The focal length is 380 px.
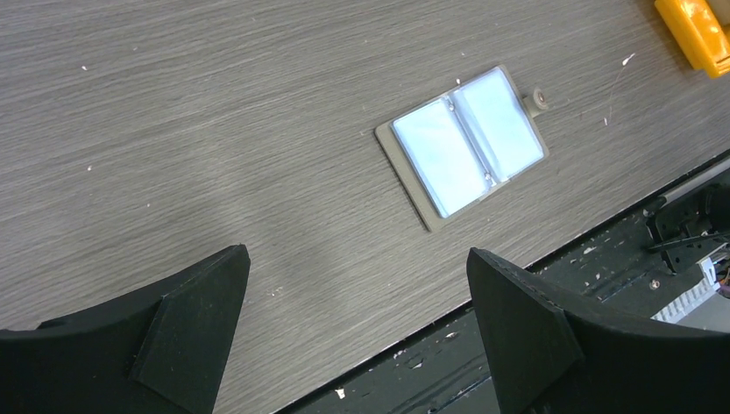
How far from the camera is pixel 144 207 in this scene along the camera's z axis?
0.885ft

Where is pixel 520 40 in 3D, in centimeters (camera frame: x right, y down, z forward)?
(16.2, -17.2, 39.1)

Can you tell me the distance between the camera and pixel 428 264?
332 mm

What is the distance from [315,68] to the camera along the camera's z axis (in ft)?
1.049

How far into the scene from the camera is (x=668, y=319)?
1.339ft

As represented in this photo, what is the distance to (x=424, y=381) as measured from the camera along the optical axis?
1.046 feet

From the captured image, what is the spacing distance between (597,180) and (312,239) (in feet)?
1.021

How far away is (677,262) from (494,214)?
9.23 inches

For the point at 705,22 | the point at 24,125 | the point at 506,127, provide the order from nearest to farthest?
the point at 24,125
the point at 506,127
the point at 705,22

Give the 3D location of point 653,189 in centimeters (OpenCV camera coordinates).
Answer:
(32.7, -1.9, 42.6)

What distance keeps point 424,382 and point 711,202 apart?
0.386 m

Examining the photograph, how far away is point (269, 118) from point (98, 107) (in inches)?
4.70

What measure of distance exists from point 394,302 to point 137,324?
25.9 centimetres

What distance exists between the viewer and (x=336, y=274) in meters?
0.306

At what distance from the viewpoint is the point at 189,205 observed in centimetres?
27.9

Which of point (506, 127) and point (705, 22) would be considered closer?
point (506, 127)

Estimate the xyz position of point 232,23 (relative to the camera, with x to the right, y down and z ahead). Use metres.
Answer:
(-0.107, -0.148, 0.303)

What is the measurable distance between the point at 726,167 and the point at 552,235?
0.945ft

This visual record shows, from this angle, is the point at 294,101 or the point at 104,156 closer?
the point at 104,156

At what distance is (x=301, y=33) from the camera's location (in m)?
0.320

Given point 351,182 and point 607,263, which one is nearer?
point 351,182

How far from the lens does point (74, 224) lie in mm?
256

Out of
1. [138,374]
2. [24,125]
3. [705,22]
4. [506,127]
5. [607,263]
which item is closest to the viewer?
[138,374]
